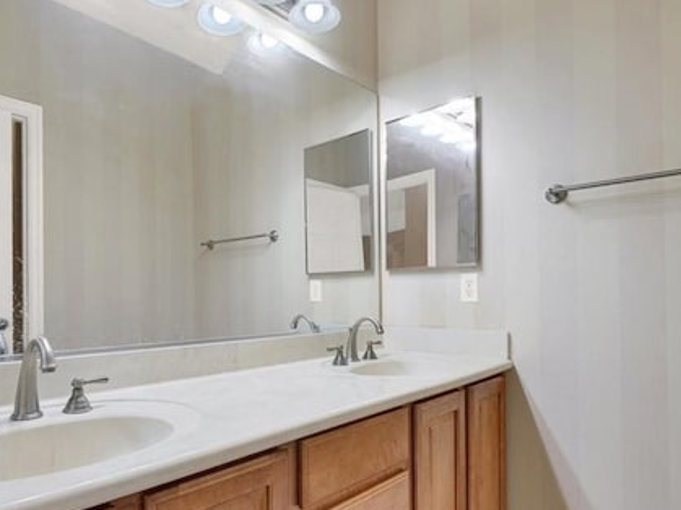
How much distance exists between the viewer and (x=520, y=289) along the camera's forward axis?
5.68 ft

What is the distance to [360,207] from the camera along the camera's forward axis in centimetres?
210

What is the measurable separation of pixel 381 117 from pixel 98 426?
5.76ft

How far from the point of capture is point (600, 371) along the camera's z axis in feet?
5.14

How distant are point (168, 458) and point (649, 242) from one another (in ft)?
4.88

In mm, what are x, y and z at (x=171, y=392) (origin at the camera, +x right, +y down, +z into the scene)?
(-451, 365, 1157)

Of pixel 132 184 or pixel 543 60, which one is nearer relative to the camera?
pixel 132 184

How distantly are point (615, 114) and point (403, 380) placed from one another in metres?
1.08

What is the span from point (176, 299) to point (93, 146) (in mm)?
493

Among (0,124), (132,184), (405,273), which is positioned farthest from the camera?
(405,273)

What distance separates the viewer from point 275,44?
1777 mm

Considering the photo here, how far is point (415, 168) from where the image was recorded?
204 centimetres

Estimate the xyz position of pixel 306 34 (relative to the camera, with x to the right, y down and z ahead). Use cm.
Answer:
(-15, -88, 191)

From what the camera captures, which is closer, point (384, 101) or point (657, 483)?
point (657, 483)

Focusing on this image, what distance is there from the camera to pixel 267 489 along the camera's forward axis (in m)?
0.83

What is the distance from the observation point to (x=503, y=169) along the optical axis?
71.0 inches

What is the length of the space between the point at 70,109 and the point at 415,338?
1.49 m

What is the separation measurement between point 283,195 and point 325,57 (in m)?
0.64

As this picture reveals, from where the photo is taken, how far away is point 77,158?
3.85ft

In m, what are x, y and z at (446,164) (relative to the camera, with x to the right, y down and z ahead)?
(0.41, -0.36, 1.93)

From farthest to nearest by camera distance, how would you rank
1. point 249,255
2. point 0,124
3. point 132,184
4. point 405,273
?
point 405,273 > point 249,255 > point 132,184 > point 0,124

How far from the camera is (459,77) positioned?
194cm
